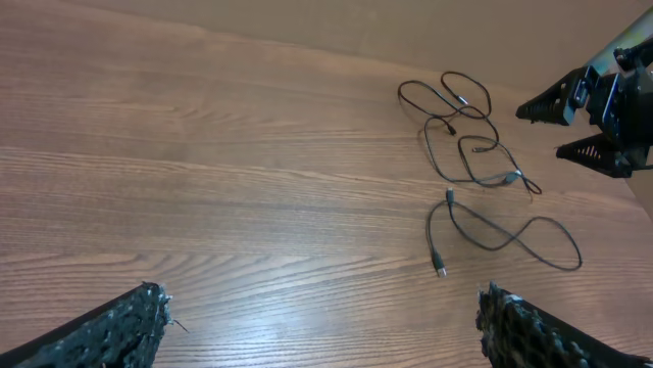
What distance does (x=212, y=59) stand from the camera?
0.70m

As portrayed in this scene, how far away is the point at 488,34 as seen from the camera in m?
0.84

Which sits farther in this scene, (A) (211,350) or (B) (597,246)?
(B) (597,246)

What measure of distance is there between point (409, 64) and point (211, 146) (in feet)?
1.92

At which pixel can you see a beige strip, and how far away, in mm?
(429, 26), 806 mm

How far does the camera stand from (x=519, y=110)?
1.400 feet

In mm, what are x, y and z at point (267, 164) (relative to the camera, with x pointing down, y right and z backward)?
(-37, -108, -603)

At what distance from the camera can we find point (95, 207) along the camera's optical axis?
1.571 feet

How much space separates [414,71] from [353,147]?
14.06 inches

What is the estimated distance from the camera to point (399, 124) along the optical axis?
0.76 meters

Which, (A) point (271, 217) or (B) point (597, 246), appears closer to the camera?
(A) point (271, 217)

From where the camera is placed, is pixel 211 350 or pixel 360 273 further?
pixel 360 273

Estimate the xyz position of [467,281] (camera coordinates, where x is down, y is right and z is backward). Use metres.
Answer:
(0.173, 0.251, -0.591)

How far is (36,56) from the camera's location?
58.3 cm

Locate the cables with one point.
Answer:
(449, 197)

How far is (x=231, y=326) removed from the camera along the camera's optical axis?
1.474 ft

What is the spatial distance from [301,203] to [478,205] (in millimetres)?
379

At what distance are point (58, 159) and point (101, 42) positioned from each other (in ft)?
0.92

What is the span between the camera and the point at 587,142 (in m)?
0.44
